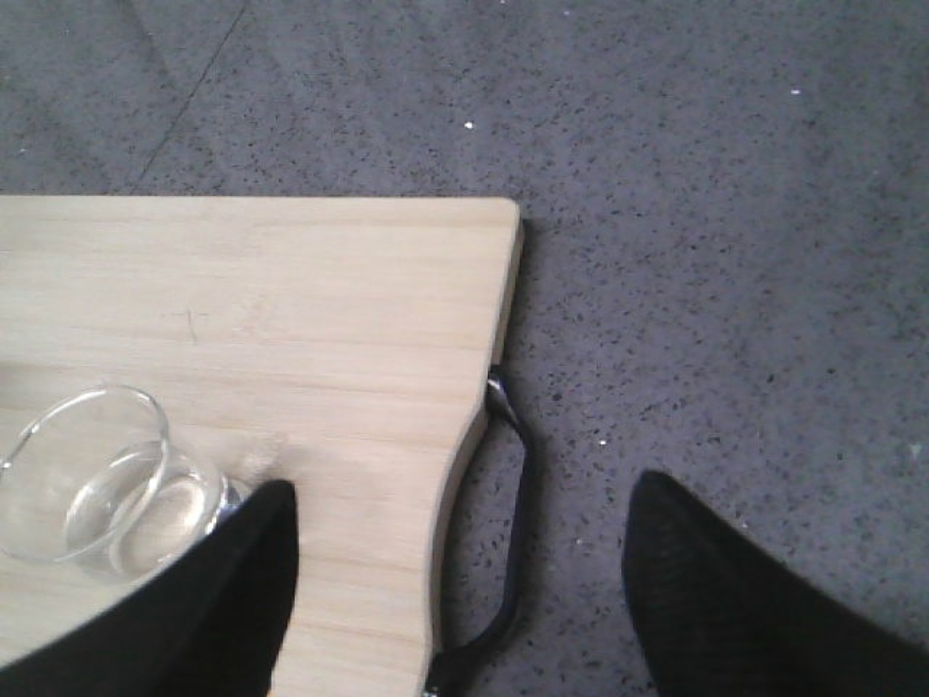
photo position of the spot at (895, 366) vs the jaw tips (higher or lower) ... higher
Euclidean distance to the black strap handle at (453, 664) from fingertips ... 102 mm
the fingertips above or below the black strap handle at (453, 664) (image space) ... above
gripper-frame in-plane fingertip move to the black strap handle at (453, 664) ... 4 mm left; 85 mm down
